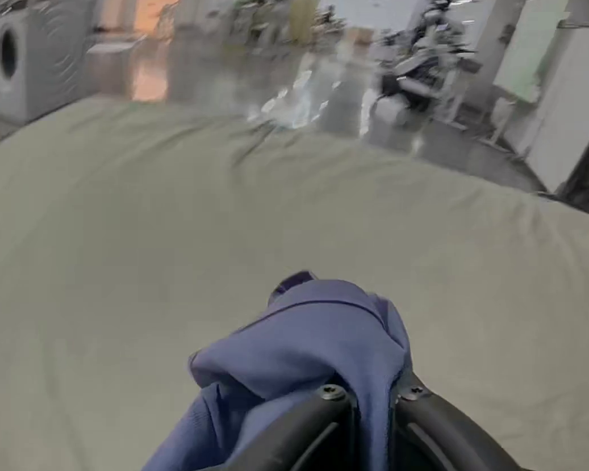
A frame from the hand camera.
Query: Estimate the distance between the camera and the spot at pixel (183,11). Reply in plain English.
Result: Approximately 544 cm.
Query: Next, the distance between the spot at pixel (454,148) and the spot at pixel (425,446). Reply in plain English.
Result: approx 324 cm
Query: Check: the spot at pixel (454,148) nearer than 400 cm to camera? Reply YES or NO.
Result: YES
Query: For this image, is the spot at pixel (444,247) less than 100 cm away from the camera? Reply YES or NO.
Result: YES
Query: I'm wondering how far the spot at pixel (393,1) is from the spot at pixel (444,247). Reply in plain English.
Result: 703 cm
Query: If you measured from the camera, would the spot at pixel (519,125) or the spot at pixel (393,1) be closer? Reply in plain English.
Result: The closer one is the spot at pixel (519,125).
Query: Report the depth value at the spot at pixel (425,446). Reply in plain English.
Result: 6 cm or so.
